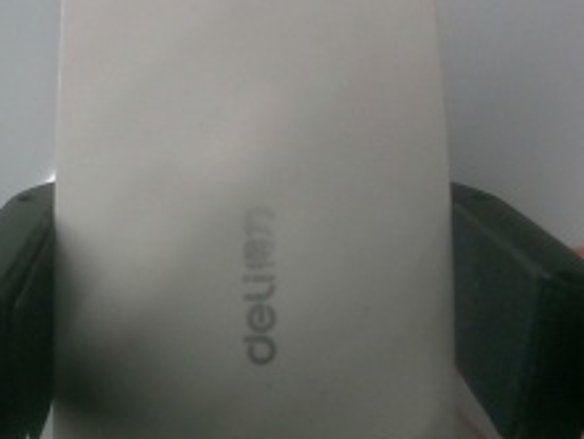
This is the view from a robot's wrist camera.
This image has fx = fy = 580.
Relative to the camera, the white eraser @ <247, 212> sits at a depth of 8.8 centimetres.
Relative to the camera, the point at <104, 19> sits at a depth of 8.6 centimetres.
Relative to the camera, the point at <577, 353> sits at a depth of 7.8 centimetres.
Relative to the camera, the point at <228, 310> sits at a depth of 8.7 centimetres.
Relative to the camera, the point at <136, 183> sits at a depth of 8.5 centimetres.
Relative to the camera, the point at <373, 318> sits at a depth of 9.2 centimetres.
